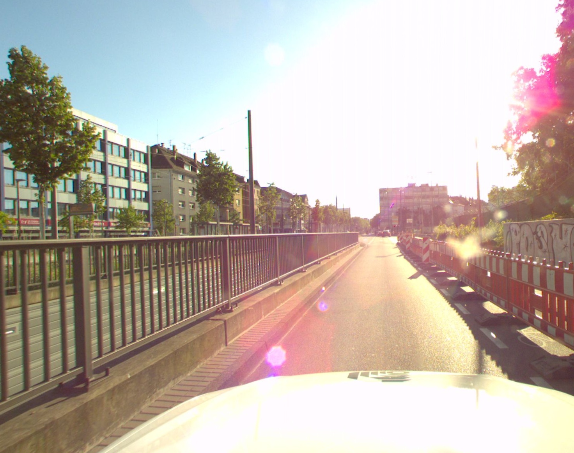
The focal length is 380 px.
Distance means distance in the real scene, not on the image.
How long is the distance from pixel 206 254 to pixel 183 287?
0.59 meters

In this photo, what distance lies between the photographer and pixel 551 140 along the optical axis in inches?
824

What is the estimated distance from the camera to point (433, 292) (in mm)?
8529

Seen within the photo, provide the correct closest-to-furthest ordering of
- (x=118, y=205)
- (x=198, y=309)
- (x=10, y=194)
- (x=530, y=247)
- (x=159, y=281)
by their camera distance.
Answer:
(x=159, y=281)
(x=198, y=309)
(x=530, y=247)
(x=10, y=194)
(x=118, y=205)

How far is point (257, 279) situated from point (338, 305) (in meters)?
1.99

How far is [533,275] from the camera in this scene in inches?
179

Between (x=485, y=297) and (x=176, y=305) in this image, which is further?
(x=485, y=297)

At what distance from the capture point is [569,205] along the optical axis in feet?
38.1

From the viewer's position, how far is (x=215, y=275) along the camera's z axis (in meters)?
5.13

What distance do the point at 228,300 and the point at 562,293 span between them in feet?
13.8

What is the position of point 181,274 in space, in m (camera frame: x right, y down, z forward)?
(-1.03, 0.49, 4.27)

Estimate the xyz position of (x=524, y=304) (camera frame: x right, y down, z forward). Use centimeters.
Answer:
(345, 114, 489)

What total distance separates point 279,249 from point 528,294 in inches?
190

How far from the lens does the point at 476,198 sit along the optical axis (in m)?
16.7

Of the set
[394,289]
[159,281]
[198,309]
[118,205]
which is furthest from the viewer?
[118,205]

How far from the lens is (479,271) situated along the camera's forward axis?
721cm

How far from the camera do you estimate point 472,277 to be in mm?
7999

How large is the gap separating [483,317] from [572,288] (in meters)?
2.05

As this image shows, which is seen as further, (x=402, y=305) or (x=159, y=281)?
(x=402, y=305)

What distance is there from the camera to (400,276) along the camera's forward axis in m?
11.8

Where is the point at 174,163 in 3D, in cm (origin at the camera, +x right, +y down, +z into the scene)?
(-2225, -1306, 8736)

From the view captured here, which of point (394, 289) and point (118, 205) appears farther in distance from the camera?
point (118, 205)

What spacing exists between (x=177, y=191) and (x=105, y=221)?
831 inches
